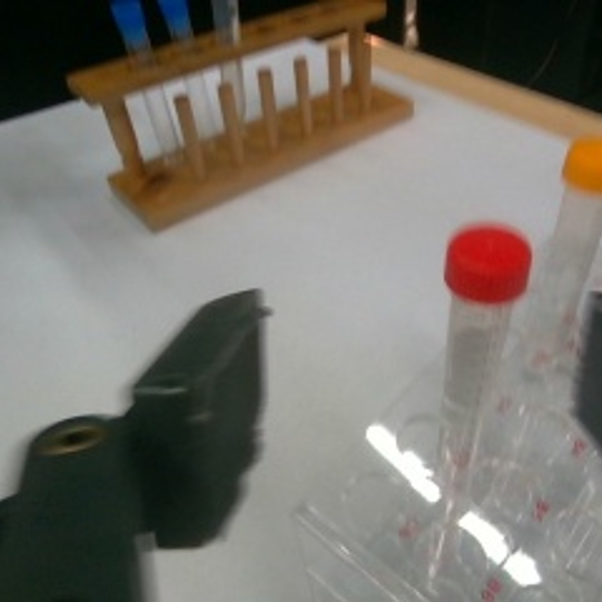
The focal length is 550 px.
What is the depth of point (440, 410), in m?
0.171
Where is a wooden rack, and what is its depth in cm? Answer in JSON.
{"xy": [227, 164], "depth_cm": 38.7}
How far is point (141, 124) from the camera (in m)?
0.467
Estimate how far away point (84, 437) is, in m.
0.064
